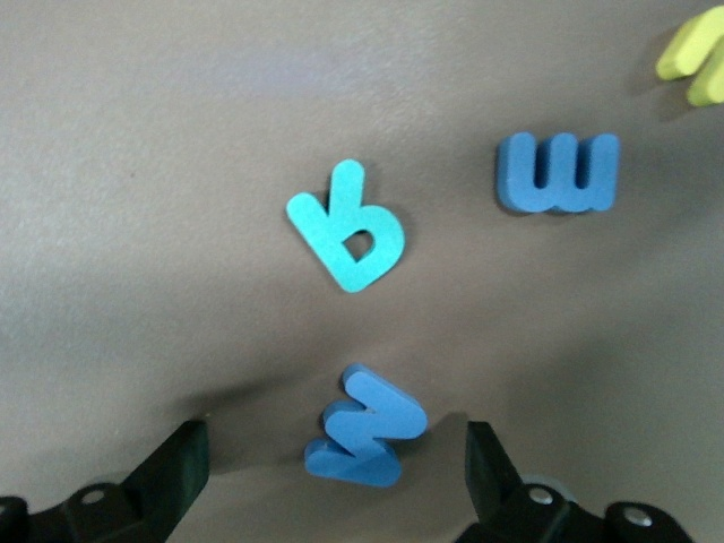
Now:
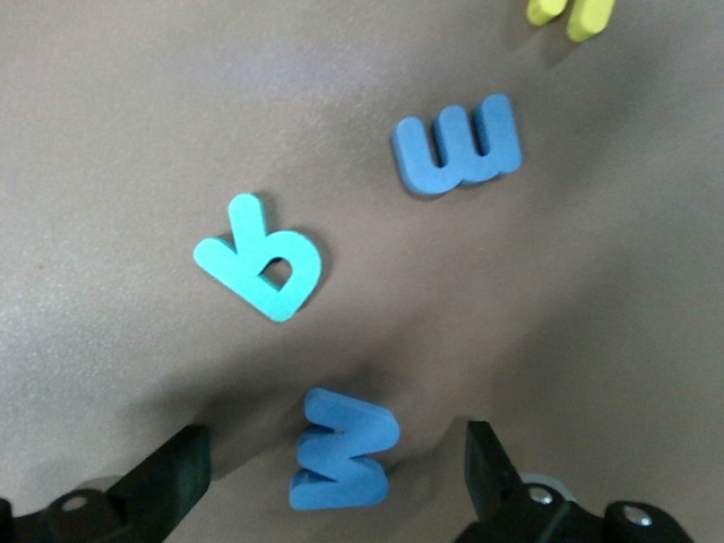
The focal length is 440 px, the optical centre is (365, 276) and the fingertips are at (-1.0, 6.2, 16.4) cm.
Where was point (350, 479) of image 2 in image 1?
[367, 458]
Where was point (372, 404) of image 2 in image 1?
[405, 392]
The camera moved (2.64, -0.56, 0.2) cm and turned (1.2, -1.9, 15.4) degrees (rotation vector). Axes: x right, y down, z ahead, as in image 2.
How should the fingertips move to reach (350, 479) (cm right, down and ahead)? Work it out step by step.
In image 1: (367, 458)
Lens distortion: small
Corrected for the turn = (367, 458) rotated by (-1.2, 1.9, -15.4) degrees = (432, 460)
Parallax in x = 432 - 350 = 82 px
Pixels from centre = 432 - 365 = 67 px
Depth = (focal length · move right - pixels from centre · move ahead) / parallax = (440 · 2.64 - 67 · 0.2) / 82 = (1161.6 - 13.4) / 82 = 1148.2 / 82 = 14.0 cm
Right of the camera = (x - centre x) · depth / focal length = (350 - 365) · 14.0 / 440 = -0.5 cm
Down from the camera = (y - centre y) · depth / focal length = (479 - 276) · 14.0 / 440 = 6.5 cm
From the fingertips = (right, down, depth) - fingertips = (-0.5, 6.5, 14.0) - (-1.0, 6.2, 16.4) = (0.5, 0.3, -2.4) cm
Between the fingers? yes
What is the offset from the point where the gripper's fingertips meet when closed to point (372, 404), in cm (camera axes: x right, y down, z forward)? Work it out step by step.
In image 1: (405, 392)
Lens distortion: small
Corrected for the turn = (405, 392) rotated by (-1.2, 1.9, -15.4) degrees = (451, 385)
Parallax in x = 451 - 372 = 79 px
Pixels from centre = 451 - 365 = 86 px
Depth = (focal length · move right - pixels from centre · move ahead) / parallax = (440 · 2.64 - 86 · 0.2) / 79 = (1161.6 - 17.2) / 79 = 1144.4 / 79 = 14.5 cm
Right of the camera = (x - centre x) · depth / focal length = (372 - 365) · 14.5 / 440 = 0.2 cm
Down from the camera = (y - centre y) · depth / focal length = (404 - 276) · 14.5 / 440 = 4.2 cm
From the fingertips = (right, down, depth) - fingertips = (0.2, 4.2, 14.5) - (-1.0, 6.2, 16.4) = (1.2, -2.0, -1.9) cm
Between the fingers? no
